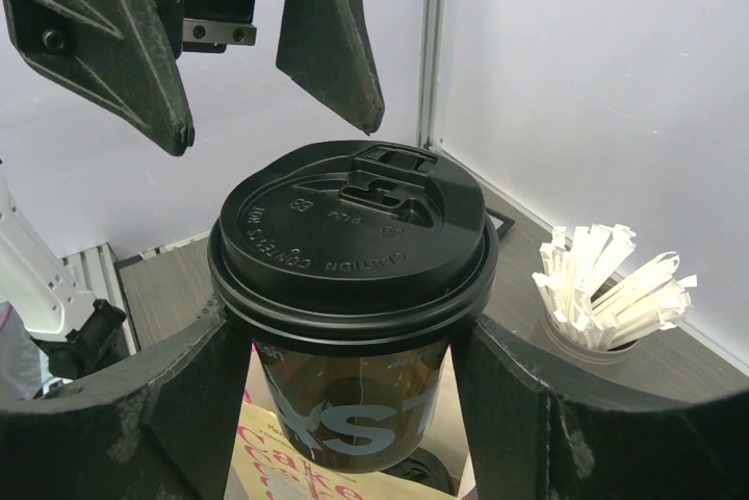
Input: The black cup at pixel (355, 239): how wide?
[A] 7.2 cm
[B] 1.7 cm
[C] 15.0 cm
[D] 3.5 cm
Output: A
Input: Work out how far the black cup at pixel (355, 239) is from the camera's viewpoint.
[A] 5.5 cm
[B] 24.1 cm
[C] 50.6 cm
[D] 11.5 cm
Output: D
